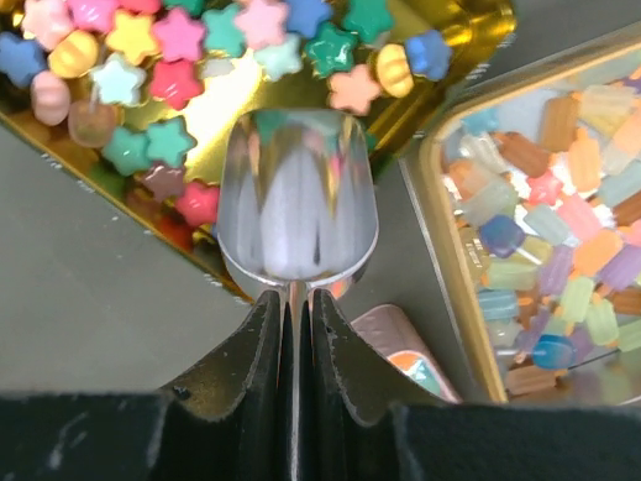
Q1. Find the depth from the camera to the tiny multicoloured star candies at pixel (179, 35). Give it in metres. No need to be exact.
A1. 0.21m

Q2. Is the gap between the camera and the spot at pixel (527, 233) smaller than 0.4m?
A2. Yes

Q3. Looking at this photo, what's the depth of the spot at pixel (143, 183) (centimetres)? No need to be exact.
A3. 24cm

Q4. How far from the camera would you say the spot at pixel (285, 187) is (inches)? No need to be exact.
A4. 7in

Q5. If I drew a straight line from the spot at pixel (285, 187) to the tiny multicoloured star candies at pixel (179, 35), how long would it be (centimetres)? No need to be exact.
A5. 10cm

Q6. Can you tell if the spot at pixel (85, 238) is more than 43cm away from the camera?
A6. No

